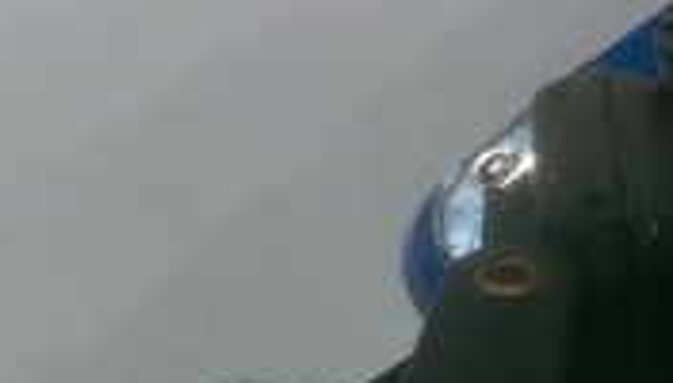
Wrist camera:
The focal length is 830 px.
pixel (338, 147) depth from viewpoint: 16 cm
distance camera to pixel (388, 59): 17 cm
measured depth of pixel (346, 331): 14 cm
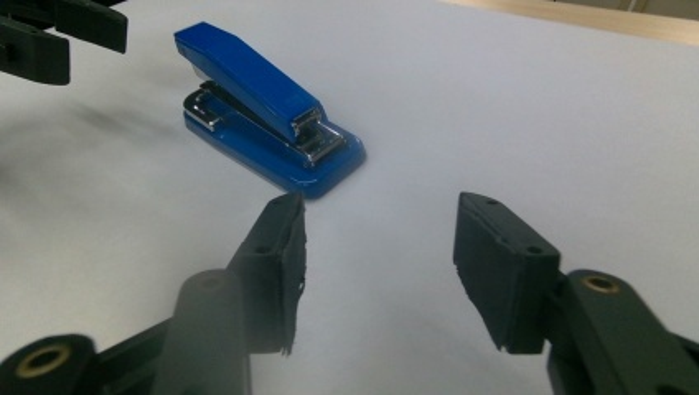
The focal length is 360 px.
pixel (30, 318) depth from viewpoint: 16 cm
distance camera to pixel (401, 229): 17 cm
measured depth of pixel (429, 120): 22 cm
